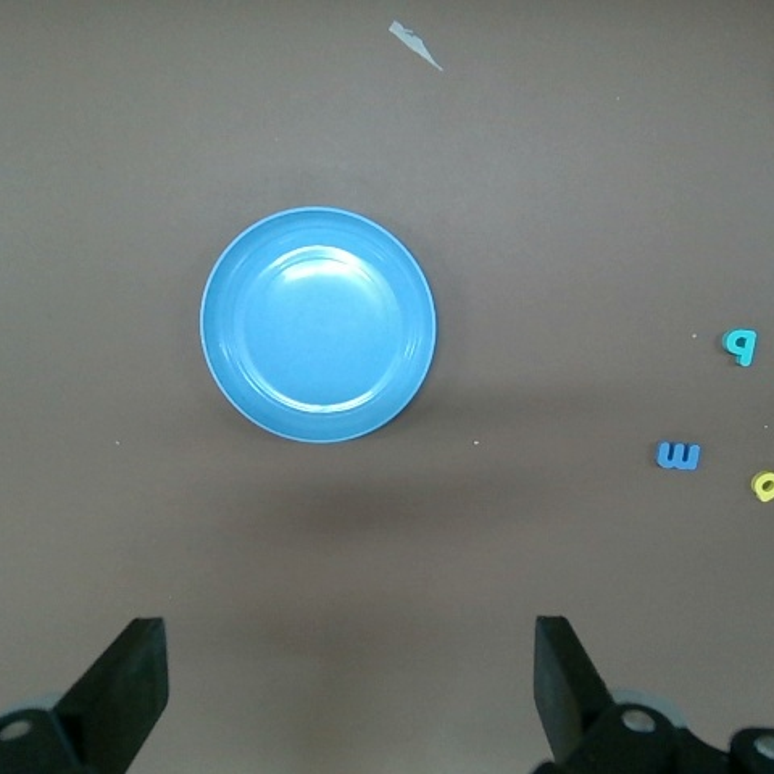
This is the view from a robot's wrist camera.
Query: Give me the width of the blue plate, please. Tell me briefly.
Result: That'd be about 19.8 cm.
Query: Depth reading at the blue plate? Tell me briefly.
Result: That's 54.1 cm.
